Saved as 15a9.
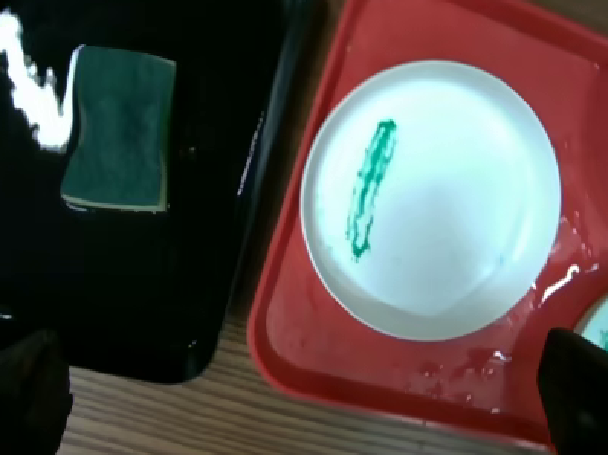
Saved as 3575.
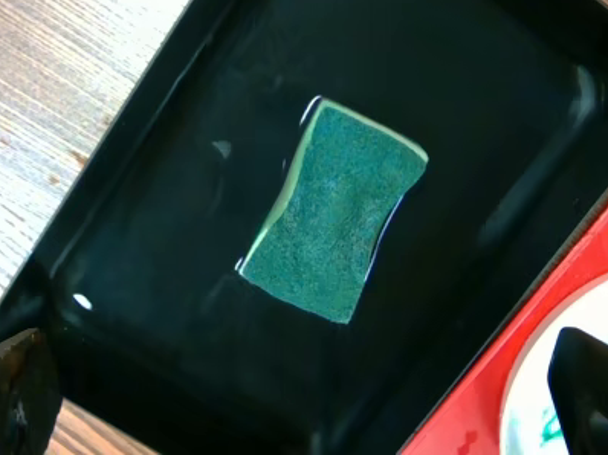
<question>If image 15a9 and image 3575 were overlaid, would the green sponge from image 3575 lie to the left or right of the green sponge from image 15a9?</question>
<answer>Right.</answer>
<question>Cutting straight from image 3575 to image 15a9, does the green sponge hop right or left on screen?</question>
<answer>Left.</answer>
